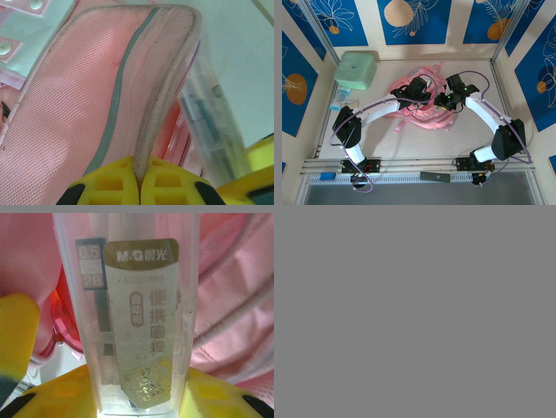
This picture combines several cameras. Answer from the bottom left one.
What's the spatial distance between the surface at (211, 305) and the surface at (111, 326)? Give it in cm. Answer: 9.5 cm.
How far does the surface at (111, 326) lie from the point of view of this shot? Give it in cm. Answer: 7.0 cm.
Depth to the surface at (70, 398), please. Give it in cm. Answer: 6.2 cm.
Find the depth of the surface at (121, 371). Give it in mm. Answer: 73 mm.
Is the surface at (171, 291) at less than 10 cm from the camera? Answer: Yes.
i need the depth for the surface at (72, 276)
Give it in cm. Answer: 6.5 cm.
